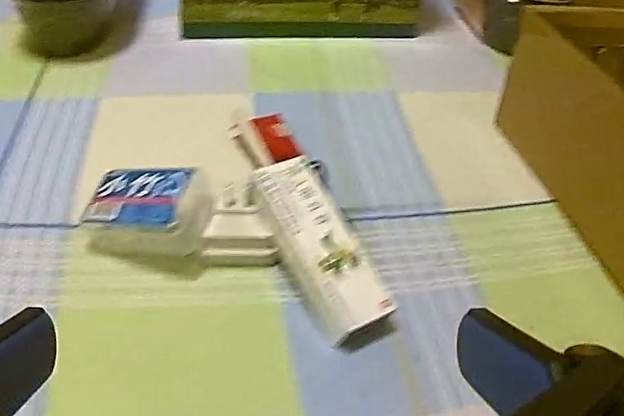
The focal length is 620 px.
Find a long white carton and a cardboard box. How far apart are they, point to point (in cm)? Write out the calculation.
Long white carton: at (321, 252), depth ≈ 38.1 cm
Cardboard box: at (610, 106), depth ≈ 40.2 cm
Difference across the image ≈ 24.1 cm
Depth difference = 40.2 - 38.1 = 2.1 cm
Distance = √(difference across the image² + depth difference²) = √(24.1² + 2.1²) = 24.2 cm
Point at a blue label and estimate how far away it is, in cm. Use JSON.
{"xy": [129, 196], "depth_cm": 41.1}
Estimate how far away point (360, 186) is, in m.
0.495
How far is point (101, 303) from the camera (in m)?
0.387
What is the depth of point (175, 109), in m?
0.562
